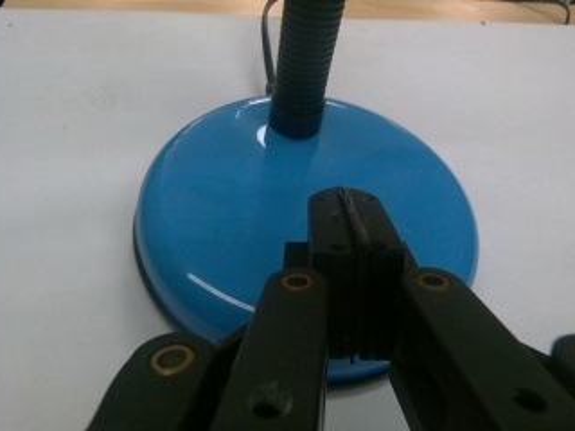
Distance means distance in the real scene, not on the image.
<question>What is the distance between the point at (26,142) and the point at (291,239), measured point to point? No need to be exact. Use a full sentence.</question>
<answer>The Euclidean distance from the point at (26,142) to the point at (291,239) measures 14cm.</answer>
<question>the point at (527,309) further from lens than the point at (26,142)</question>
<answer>no</answer>
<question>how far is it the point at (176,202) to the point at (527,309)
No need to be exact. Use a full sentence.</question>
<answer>Measured in 3D, the distance from the point at (176,202) to the point at (527,309) is 15cm.</answer>
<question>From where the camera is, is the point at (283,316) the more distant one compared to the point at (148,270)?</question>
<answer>no</answer>
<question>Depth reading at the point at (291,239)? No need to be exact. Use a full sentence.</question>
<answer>Relative to the camera, the point at (291,239) sits at a depth of 14cm.</answer>
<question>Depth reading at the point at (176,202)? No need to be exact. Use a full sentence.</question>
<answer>The camera sees the point at (176,202) at a depth of 14cm.</answer>
